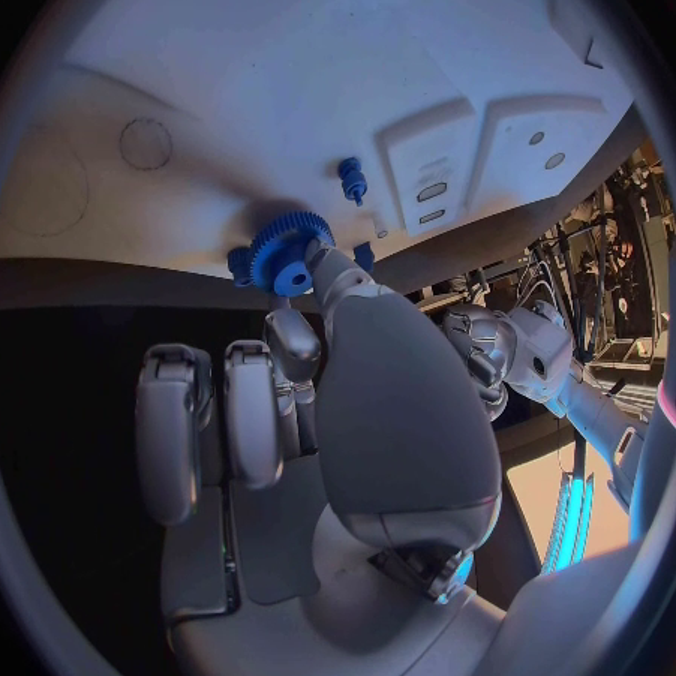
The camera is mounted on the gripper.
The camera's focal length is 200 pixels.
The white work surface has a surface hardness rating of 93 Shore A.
Question: What's the depth to the spot at 257,198, in mm? Roughly is fine.
Answer: 101

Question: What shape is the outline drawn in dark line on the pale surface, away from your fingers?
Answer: It is a circle.

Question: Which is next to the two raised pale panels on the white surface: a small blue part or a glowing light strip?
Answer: A small blue part is next to the raised pale panels.

Question: If I'm looking through this camera, how far away is the small blue peg at 348,174, in mm? Roughly is fine.
Answer: 97

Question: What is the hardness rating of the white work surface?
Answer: The white work surface has a hardness rating of 93 Shore A.

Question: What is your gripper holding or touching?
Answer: A blue gear

